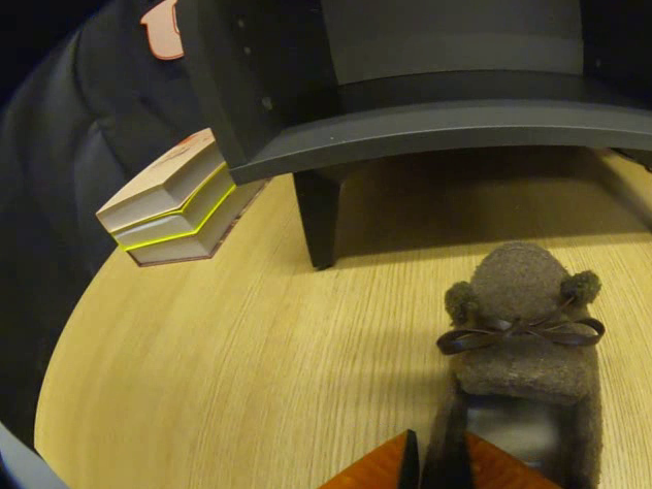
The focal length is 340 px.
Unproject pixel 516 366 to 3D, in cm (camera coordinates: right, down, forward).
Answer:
(6.7, 5.0, 10.0)

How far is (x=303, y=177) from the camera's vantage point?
0.748 feet

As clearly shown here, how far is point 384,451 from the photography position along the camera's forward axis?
0.359 ft

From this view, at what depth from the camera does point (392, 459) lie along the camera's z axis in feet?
0.33

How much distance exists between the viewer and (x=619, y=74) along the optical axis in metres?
0.23

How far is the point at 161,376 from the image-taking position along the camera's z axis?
0.777 ft

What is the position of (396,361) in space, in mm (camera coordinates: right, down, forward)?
(38, 75, 177)

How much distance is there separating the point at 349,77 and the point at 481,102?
0.26 meters

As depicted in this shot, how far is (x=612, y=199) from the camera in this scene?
0.750 ft

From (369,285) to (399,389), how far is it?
0.305 ft

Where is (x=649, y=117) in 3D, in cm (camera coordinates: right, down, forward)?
(20.9, -12.4, 14.2)

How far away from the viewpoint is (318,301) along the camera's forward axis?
0.24 metres

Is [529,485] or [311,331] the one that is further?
[311,331]

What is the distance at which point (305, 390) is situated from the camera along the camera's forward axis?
0.600 feet

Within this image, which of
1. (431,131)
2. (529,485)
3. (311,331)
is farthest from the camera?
(311,331)

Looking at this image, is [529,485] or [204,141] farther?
[204,141]

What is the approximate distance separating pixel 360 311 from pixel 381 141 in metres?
0.12

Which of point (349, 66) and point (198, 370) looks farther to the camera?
point (349, 66)

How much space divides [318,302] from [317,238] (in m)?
0.05

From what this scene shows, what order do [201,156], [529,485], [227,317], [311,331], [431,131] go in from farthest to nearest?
[201,156], [227,317], [311,331], [431,131], [529,485]

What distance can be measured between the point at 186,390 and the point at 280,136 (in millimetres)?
212

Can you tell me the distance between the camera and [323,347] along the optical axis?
20.5cm

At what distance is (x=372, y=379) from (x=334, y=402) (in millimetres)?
27
